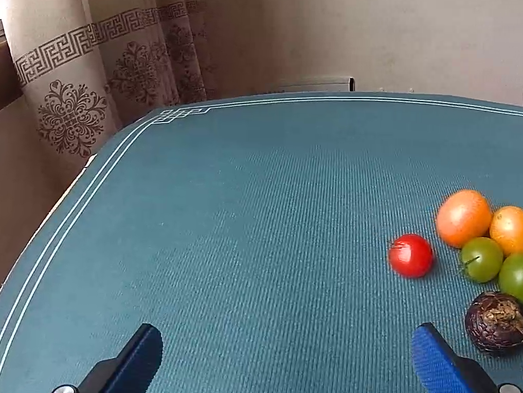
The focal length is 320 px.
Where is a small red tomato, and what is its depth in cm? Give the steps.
Position in the image: (411, 253)
Edge pixels: (401, 275), (421, 236)
Span in pixels = sqrt((421 - 401)**2 + (275 - 236)**2) = 44 px
True span ~ 2.7 cm
Depth = focal length * true span / span in pixels = 320 * 2.7 / 44 = 19.6 cm
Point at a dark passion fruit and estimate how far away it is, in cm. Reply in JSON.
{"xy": [497, 325], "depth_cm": 13.6}
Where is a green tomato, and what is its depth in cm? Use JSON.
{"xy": [483, 256], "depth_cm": 16.6}
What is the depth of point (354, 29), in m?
1.05
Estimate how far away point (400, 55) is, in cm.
111.1
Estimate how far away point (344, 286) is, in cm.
19.1
